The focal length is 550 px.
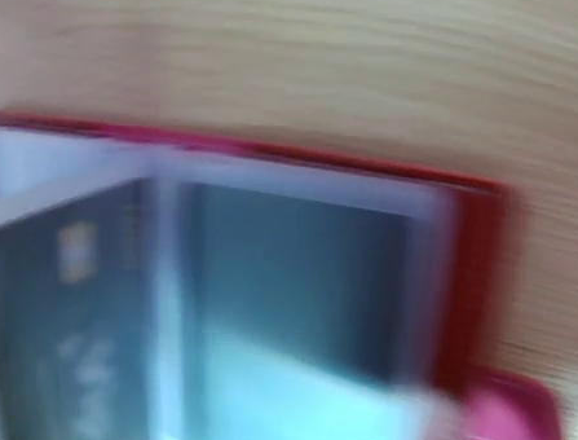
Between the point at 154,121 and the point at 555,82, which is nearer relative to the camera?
the point at 555,82

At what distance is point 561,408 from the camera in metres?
0.105

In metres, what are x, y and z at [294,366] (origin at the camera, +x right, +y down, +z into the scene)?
(0.001, 0.033, 0.119)

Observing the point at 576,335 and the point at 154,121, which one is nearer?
the point at 576,335

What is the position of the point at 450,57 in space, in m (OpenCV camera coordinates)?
(0.031, -0.031, 0.098)

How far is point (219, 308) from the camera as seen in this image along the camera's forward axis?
123mm

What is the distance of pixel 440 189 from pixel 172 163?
5.8cm

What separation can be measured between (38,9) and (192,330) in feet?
0.333

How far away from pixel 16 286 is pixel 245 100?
2.47 inches

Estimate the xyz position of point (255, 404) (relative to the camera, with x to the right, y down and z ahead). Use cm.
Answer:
(-0.8, 4.4, 12.6)

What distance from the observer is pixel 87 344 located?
0.345ft

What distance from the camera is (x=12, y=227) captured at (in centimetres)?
8.4

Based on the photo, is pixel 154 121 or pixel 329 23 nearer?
pixel 329 23

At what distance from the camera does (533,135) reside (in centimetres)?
9.5

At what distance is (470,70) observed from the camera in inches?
3.84

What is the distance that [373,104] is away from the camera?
4.21 inches

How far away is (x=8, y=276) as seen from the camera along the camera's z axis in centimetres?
8.3

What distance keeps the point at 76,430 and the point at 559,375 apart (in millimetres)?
103

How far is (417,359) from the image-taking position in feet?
0.358

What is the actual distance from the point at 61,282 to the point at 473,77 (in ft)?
0.288

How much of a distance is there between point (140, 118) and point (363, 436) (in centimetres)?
9.3
